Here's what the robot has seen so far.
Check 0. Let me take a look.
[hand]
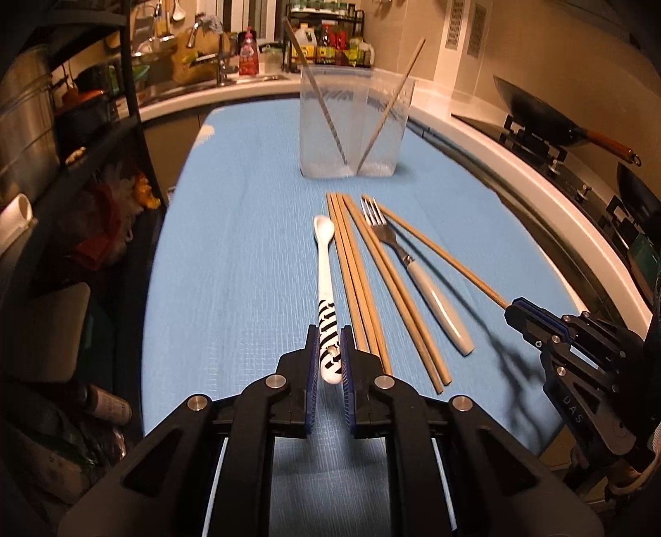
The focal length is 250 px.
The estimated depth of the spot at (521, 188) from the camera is 35.2 centimetres.
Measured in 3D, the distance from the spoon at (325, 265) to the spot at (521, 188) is 40.3 centimetres.
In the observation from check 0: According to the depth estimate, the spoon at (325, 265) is 22.1 centimetres from the camera.
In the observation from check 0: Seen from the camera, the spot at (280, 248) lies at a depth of 24.1 centimetres.
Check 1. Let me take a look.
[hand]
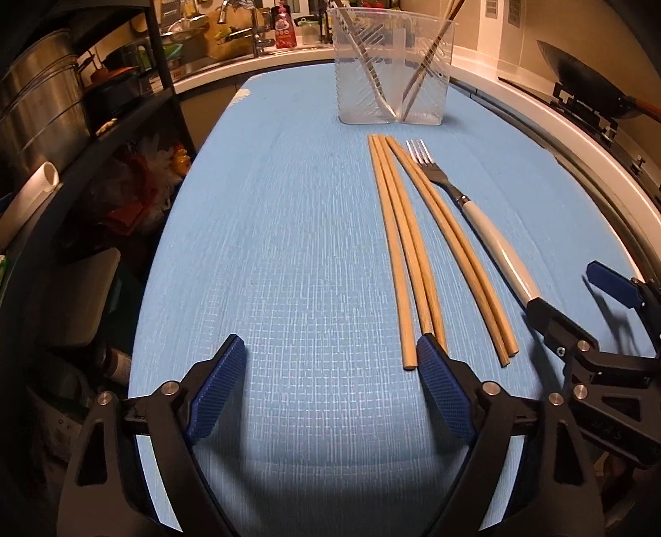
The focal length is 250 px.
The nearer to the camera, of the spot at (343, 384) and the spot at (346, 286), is the spot at (343, 384).
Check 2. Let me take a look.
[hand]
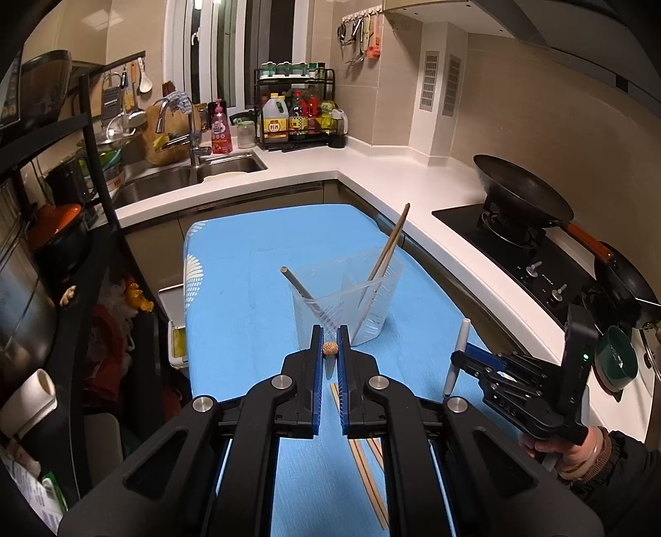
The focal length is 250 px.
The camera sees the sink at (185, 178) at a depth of 100.9 centimetres.
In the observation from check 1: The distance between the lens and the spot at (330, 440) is 9.4 centimetres.
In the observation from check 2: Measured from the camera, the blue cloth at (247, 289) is 48.8 centimetres away.
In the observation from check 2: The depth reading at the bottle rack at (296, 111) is 104.8 centimetres.
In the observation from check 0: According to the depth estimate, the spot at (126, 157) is 61.8 centimetres from the camera.
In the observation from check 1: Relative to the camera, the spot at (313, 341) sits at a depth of 12.4 centimetres.
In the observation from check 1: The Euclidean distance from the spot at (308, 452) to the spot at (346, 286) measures 8.9 centimetres.
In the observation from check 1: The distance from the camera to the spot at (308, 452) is 9.1 centimetres.
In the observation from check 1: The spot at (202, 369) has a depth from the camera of 8.2 centimetres.
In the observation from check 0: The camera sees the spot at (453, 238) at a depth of 27.3 centimetres.
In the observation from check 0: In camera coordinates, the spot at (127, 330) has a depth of 46.5 centimetres.
